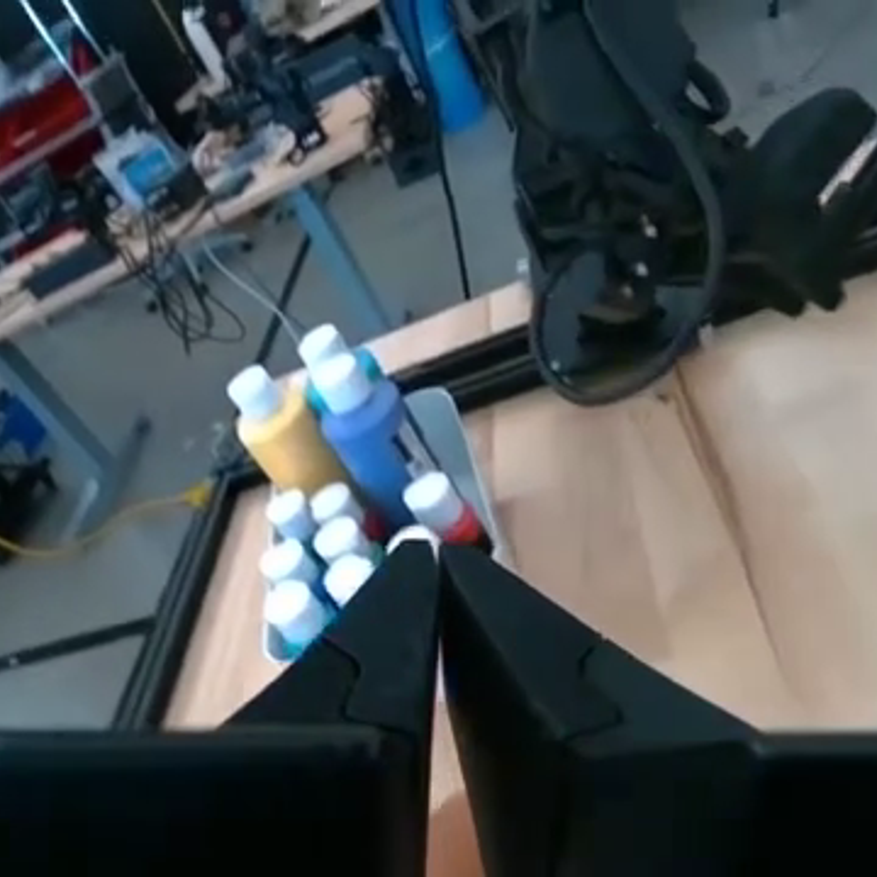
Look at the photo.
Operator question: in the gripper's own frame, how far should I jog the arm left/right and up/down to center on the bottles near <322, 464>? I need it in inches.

Go 1.5 in to the left and 4.7 in down.

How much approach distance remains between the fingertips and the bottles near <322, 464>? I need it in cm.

About 35.1 cm.

